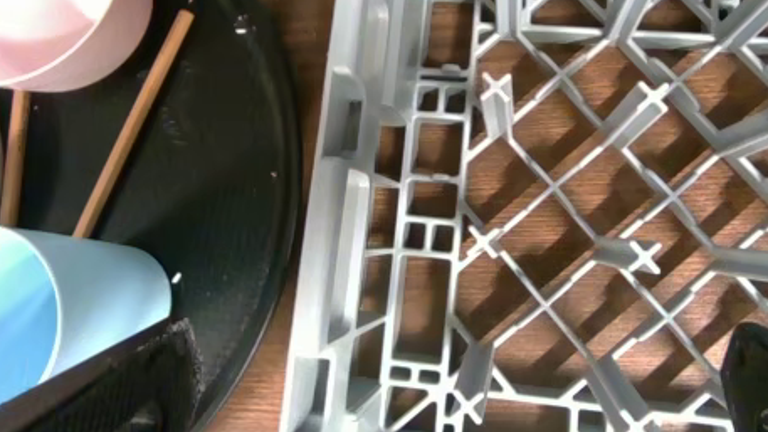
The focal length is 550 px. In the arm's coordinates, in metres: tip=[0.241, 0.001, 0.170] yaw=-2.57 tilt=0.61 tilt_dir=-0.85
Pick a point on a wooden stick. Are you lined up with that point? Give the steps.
Wooden stick: at (147, 96)
Spot straight below the gripper: (493, 280)
Error right in the image ≈ -0.190 m
Error up in the image ≈ 0.097 m
Image right, in the arm's axes = (cos(yaw), sin(yaw)) = (cos(-2.57), sin(-2.57)) = (-0.841, -0.541)
Image up, in the arm's axes = (-sin(yaw), cos(yaw)) = (0.541, -0.841)
Move = error right * image right + error up * image up = -0.190 * (-0.841, -0.541) + 0.097 * (0.541, -0.841) = (0.212, 0.021) m
Target = tip + move = (0.241, 0.001) + (0.212, 0.021) = (0.453, 0.022) m
Distance to move = sqrt(0.212^2 + 0.021^2) = 0.213 m
Lined up (within 0.02 m)? 0.213 >= 0.02, so no
